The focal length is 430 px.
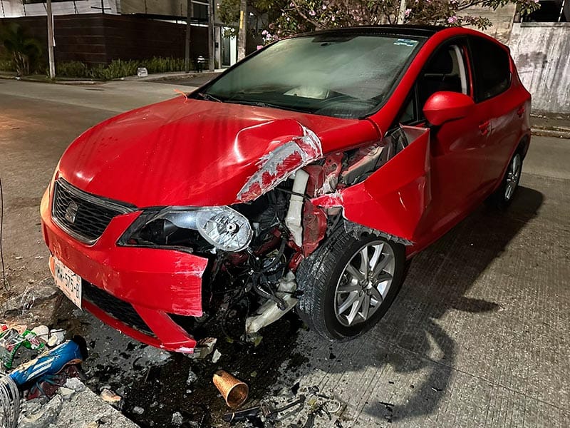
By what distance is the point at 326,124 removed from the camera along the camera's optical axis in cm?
212

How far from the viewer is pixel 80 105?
32.9 feet

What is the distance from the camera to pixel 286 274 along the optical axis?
210 centimetres

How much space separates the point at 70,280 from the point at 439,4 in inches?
326

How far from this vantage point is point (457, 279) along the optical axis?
2969 millimetres

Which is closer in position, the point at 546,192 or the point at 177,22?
the point at 546,192

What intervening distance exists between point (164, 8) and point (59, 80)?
700cm

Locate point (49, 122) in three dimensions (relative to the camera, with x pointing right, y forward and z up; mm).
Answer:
(-4283, 7797, 1665)

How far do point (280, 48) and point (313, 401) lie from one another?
2465mm

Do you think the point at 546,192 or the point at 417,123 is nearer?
the point at 417,123

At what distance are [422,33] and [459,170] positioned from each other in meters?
0.91

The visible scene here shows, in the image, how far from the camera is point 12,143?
622cm

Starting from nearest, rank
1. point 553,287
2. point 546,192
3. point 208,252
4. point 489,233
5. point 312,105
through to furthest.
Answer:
point 208,252 → point 312,105 → point 553,287 → point 489,233 → point 546,192

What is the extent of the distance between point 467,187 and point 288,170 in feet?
5.41

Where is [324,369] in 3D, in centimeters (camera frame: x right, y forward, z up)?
(20, 213, -77)

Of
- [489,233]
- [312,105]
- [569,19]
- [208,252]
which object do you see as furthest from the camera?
[569,19]

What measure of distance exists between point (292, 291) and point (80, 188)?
108 cm

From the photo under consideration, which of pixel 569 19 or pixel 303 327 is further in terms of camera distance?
pixel 569 19

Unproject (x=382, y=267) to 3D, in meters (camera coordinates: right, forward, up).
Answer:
(0.54, 2.34, -0.29)

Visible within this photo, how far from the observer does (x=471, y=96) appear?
2.88 meters

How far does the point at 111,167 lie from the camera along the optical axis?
192 centimetres

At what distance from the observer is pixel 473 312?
2.62 m

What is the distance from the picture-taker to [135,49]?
19.1m
